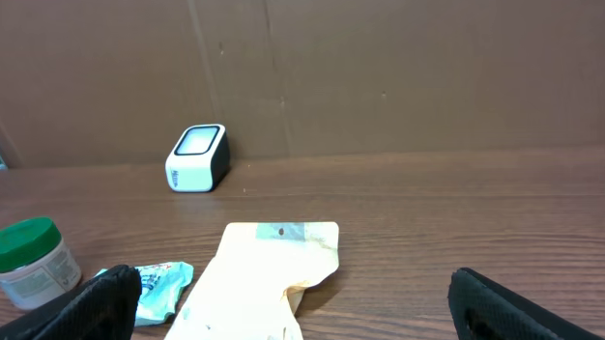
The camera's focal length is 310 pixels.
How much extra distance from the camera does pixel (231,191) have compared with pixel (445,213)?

13.4 cm

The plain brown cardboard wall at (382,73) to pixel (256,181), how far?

30.1 cm

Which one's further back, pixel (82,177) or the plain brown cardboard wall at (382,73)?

pixel (82,177)

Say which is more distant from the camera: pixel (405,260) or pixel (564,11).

pixel (564,11)

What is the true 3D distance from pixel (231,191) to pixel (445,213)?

34.5 cm

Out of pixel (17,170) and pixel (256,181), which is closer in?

pixel (256,181)

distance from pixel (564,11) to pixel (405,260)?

46.0 cm

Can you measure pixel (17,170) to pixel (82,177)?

26.1 cm

